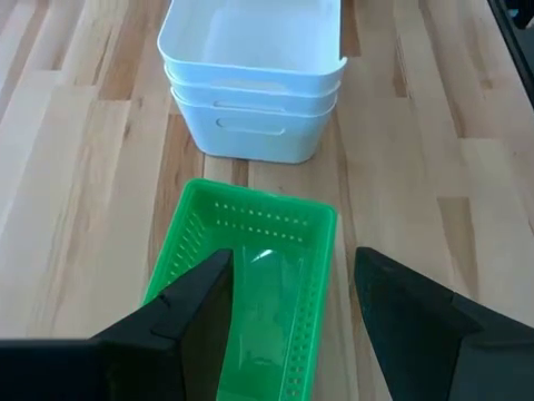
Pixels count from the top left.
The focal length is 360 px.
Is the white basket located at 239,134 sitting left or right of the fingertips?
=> left
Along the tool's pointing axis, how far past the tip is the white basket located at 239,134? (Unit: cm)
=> 22.2
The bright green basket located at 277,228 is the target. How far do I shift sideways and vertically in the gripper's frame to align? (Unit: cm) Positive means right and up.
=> [-0.2, -6.5]
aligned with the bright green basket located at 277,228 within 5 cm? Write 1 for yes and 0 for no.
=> 0
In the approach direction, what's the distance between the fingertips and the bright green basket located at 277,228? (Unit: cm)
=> 17.6
